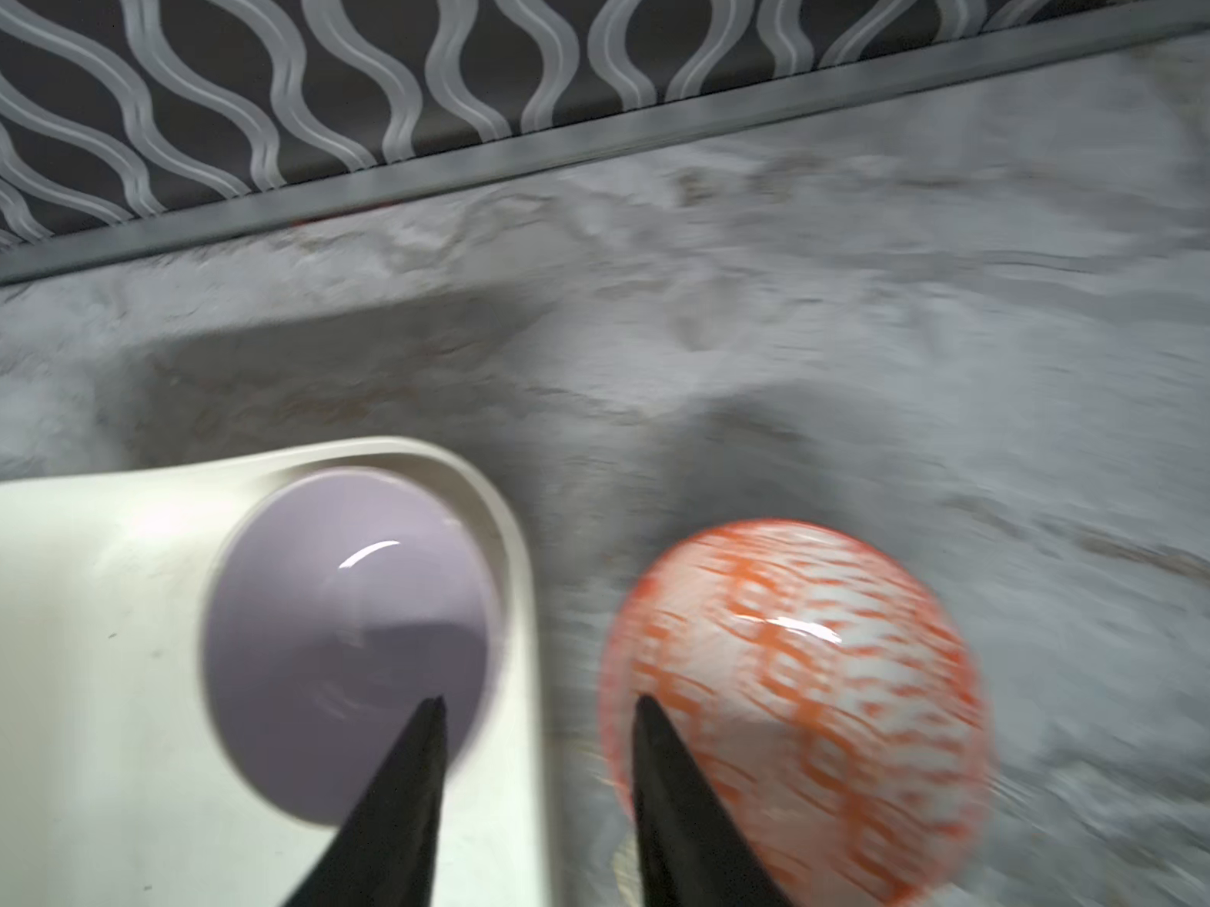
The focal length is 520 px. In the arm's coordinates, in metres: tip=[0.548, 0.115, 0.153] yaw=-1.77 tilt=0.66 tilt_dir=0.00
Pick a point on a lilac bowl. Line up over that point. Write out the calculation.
Lilac bowl: at (346, 624)
Where the gripper would land: (581, 608)
Error right in the image ≈ -0.093 m
Error up in the image ≈ -0.001 m
Image right, in the arm's axes = (cos(yaw), sin(yaw)) = (cos(-1.77), sin(-1.77)) = (-0.198, -0.980)
Image up, in the arm's axes = (-sin(yaw), cos(yaw)) = (0.980, -0.198)
Move = error right * image right + error up * image up = -0.093 * (-0.198, -0.980) + (-0.001) * (0.980, -0.198) = (0.017, 0.091) m
New position = tip + move = (0.548, 0.115) + (0.017, 0.091) = (0.565, 0.206) m
Length of the move = sqrt(0.017^2 + 0.091^2) = 0.093 m
Lined up before moving (within 0.02 m)? 0.093 >= 0.02, so no
